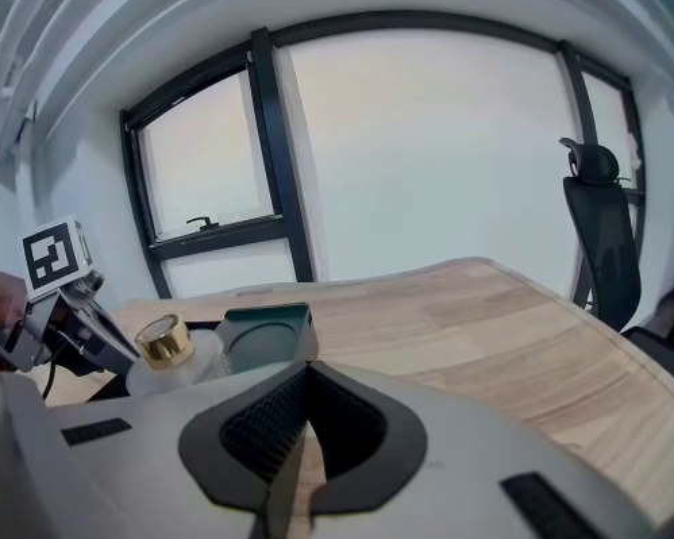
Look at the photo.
Query: Find the depth of the spot at pixel (x=492, y=277). (Unit: cm) Format: JSON
Result: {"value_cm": 41}
Query: The spot at pixel (x=469, y=161) — depth in cm? Format: JSON
Result: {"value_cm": 72}
Query: dist the spot at pixel (x=469, y=161) to the spot at pixel (x=288, y=265) in cm? Format: JSON
Result: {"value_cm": 90}
Query: At what distance from the camera does the spot at pixel (x=359, y=161) appear in cm? Format: JSON
Result: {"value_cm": 75}
Query: whether the spot at pixel (x=324, y=116) is farther from the viewer than the spot at pixel (x=250, y=277)
Format: JSON
Result: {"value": false}
